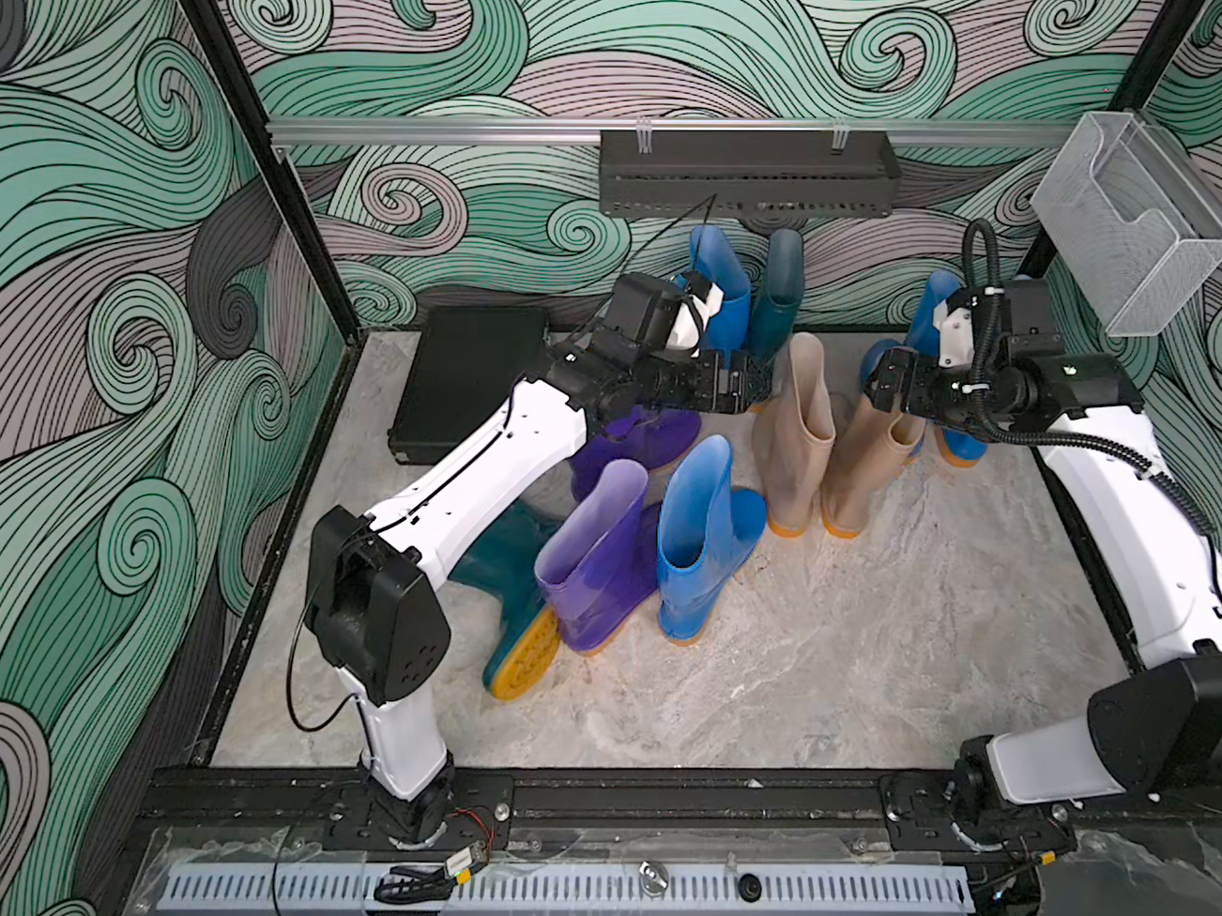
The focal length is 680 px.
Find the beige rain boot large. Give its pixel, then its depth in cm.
(790, 456), 81.5 cm
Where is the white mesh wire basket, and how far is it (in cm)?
(1126, 217), 80.4 cm
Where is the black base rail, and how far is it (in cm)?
(184, 810), 75.9 cm
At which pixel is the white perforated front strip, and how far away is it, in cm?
(774, 888), 71.0 cm
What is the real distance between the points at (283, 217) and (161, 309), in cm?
31.7
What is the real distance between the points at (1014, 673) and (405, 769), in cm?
71.6
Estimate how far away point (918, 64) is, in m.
0.917
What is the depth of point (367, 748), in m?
0.579
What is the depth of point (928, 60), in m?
0.914
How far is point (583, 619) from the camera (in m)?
0.787
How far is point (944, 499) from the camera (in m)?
1.009
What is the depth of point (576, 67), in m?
0.930
